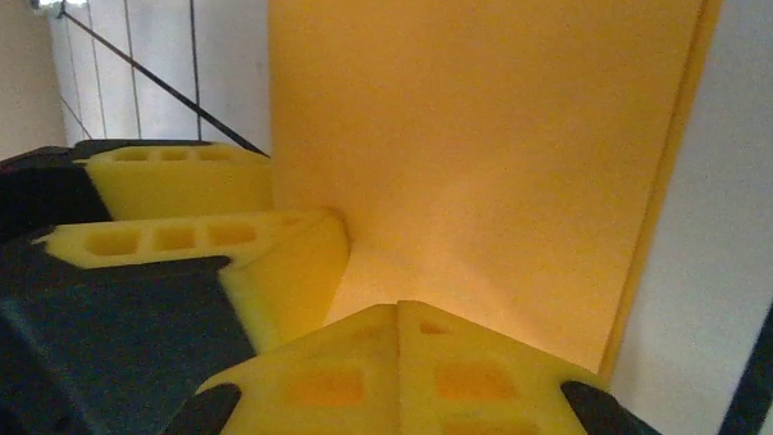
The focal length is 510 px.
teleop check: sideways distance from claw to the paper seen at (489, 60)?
1.6 centimeters right
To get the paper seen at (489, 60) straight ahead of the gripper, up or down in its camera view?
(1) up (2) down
(1)
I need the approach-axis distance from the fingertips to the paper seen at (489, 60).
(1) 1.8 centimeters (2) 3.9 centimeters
(1)
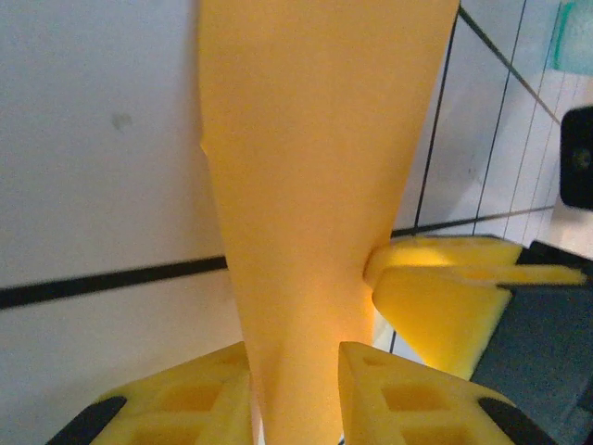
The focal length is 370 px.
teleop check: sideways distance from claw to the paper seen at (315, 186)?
0.5 centimeters right
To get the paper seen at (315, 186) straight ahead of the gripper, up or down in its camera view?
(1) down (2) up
(2)
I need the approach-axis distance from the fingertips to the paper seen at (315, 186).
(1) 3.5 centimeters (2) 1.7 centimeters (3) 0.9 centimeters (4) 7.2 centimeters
(1)
